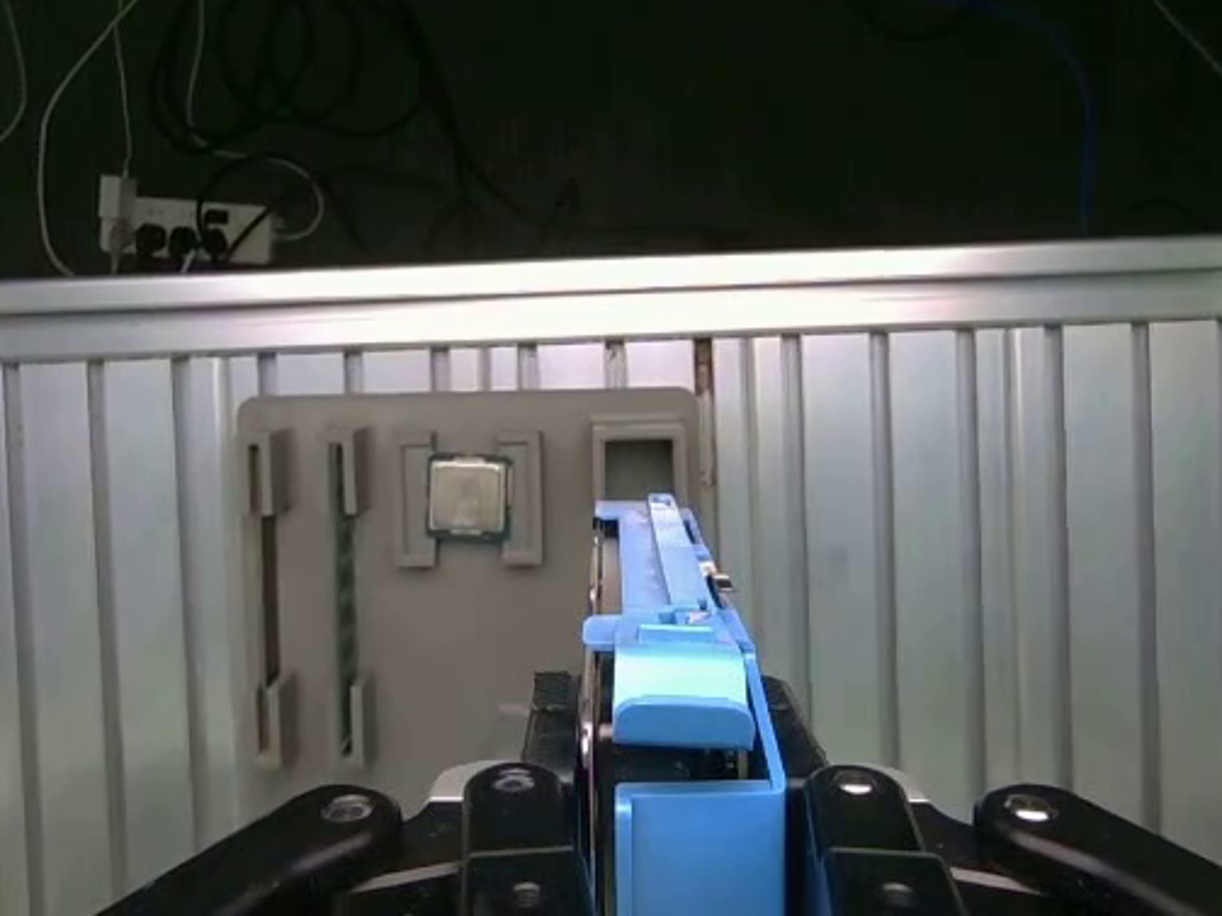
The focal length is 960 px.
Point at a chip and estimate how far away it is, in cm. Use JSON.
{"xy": [467, 496], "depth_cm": 41.8}
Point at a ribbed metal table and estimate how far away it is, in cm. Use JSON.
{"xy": [1048, 552], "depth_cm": 43.9}
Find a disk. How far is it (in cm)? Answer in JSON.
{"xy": [664, 589], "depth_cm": 16.3}
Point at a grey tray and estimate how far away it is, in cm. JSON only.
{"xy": [309, 579], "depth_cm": 42.8}
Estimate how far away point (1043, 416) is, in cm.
43.8
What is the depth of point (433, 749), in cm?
43.1
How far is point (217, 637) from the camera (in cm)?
44.1
